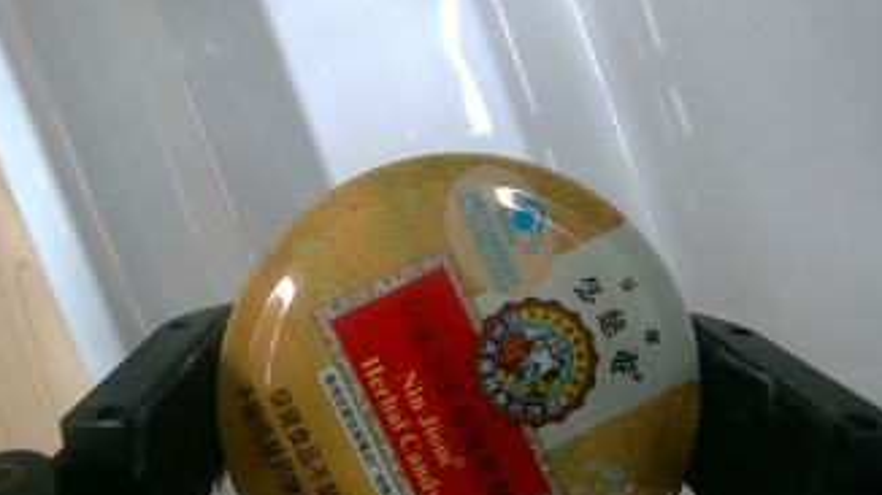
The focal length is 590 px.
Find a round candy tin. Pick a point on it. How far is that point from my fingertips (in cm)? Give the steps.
Where the fingertips would meet: at (435, 352), depth ≈ 11.2 cm
Round candy tin: at (458, 390), depth ≈ 7.9 cm
Forward = object depth - fingertip depth = 7.9 - 11.2 = -3.3 cm
Right of the fingertips ≈ 0.1 cm
Down from the fingertips ≈ 0.3 cm
Straight-line distance = √(forward² + right² + down²) = √((-3.3)² + 0.1² + 0.3²) = 3.3 cm
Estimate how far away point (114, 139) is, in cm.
21.4
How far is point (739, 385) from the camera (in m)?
0.078
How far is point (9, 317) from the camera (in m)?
0.214
